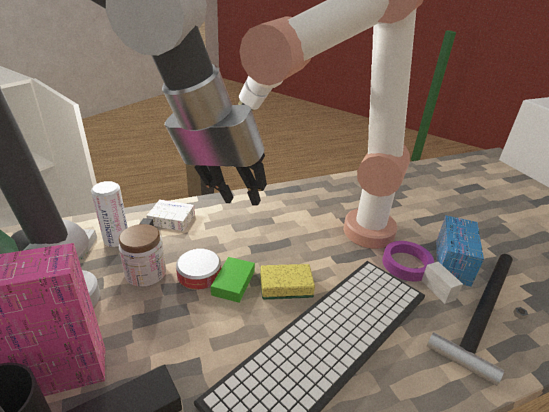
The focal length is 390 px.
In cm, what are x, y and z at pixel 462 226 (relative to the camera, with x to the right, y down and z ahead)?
(39.3, 4.4, 82.4)

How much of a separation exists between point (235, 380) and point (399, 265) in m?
0.399

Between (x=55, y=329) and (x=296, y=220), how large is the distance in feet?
1.848

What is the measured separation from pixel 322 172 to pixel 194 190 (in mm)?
1026

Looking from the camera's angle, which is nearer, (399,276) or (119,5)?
(119,5)

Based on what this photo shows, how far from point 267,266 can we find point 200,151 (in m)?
0.352

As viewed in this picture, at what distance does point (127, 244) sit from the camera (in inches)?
27.08

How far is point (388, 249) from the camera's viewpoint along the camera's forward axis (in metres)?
0.829

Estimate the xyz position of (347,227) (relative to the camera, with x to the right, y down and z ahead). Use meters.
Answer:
(0.164, 0.048, 0.882)

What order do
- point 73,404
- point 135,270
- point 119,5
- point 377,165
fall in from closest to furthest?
1. point 119,5
2. point 73,404
3. point 135,270
4. point 377,165

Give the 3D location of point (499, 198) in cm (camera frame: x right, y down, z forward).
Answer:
(61.4, -2.2, 107.5)

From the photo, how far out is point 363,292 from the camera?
73.6 cm

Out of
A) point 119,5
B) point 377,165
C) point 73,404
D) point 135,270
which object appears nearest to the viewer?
point 119,5

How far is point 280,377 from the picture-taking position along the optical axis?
580 mm

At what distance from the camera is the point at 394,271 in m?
0.794

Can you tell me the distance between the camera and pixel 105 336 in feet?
2.110

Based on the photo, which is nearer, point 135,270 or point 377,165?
point 135,270

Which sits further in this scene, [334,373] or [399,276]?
[399,276]

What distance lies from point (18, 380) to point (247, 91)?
0.577 m

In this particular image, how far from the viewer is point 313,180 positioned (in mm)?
1102

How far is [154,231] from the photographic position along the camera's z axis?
28.49 inches

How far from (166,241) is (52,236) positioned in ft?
0.902

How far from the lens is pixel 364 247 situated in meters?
0.868
